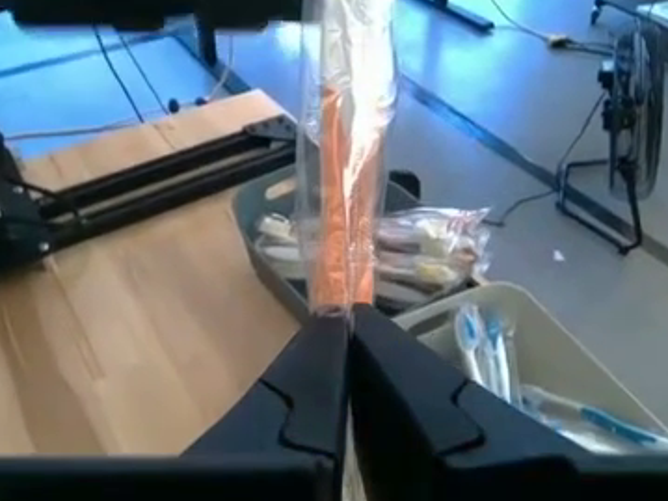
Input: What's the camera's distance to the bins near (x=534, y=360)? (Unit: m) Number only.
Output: 0.47
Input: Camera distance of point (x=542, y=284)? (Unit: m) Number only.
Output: 1.80
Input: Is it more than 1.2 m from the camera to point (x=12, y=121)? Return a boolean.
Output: True
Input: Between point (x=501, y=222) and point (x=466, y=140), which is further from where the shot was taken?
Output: point (x=466, y=140)
